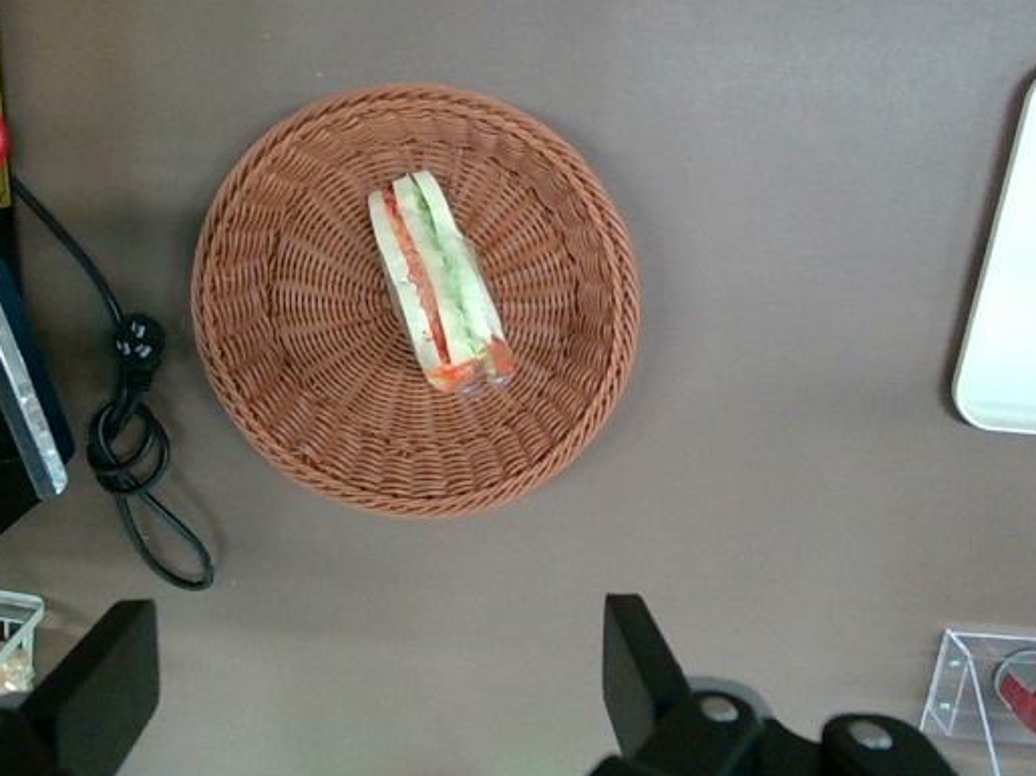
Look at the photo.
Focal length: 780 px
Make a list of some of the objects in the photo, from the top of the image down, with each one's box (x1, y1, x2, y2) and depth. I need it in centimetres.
- round wicker tray: [191, 84, 640, 517]; 56.0 cm
- wrapped sandwich: [368, 171, 515, 392]; 44.6 cm

